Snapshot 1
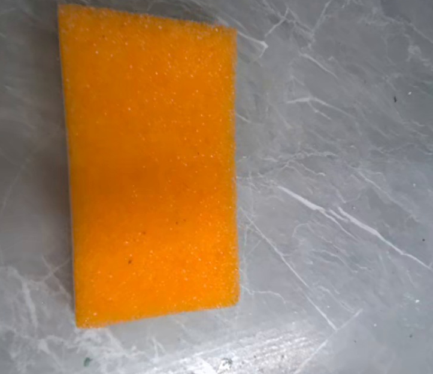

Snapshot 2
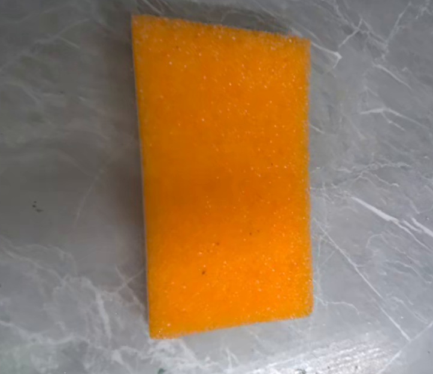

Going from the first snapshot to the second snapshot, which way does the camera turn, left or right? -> Left.
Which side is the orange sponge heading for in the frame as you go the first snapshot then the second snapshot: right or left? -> Right.
